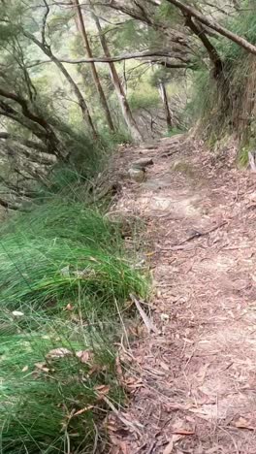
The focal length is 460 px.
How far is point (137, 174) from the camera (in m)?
5.33
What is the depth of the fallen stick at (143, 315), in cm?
261.5
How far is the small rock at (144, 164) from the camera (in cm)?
576.6
